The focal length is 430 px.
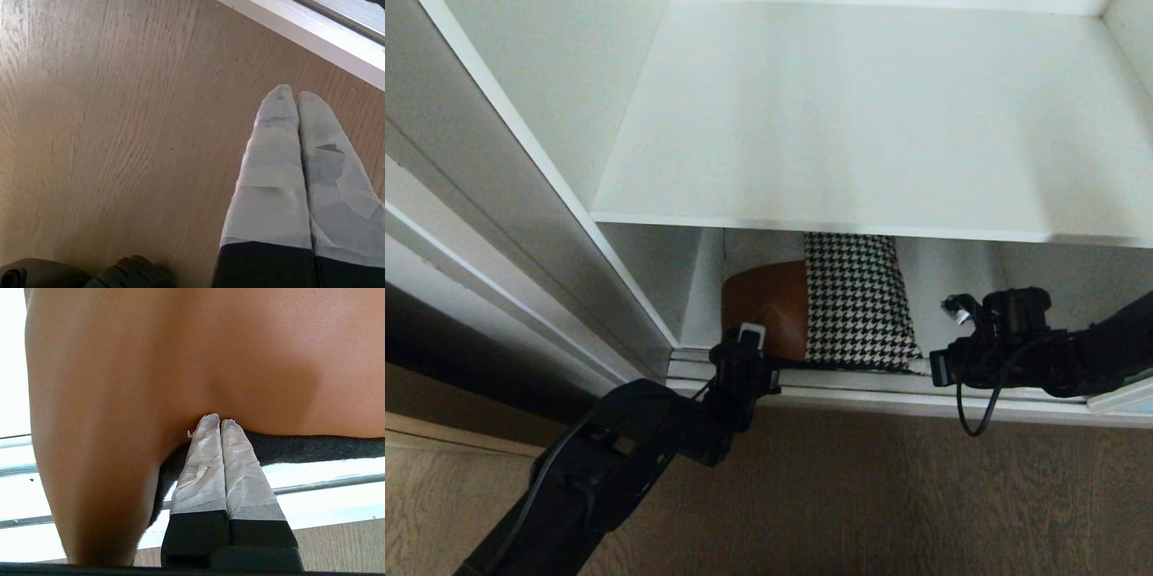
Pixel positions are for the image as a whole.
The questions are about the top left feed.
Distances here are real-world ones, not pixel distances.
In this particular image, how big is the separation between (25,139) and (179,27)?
1.191 feet

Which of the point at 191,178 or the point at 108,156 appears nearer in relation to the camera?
the point at 191,178

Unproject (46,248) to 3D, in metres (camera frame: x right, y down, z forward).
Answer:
(-0.235, 0.171, 0.752)

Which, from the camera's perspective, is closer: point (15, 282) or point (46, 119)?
point (15, 282)

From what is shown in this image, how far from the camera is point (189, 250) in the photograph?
0.537 metres

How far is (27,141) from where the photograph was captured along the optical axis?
0.702 meters

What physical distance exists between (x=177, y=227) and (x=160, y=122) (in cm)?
13.3

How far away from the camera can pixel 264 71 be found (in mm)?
404

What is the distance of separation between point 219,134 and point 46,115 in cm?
30.7

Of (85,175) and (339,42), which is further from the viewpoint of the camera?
(85,175)

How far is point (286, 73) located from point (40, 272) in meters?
0.412

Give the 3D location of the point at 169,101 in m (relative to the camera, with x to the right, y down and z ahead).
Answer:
(-0.024, -0.048, 0.491)

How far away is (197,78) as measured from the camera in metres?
0.456

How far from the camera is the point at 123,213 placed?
59.8 cm

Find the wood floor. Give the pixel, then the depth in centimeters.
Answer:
(95, 104), 57.6 centimeters

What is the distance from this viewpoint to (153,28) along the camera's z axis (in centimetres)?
47.7

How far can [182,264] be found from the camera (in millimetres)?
551

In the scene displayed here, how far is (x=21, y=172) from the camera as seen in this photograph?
73.8 centimetres
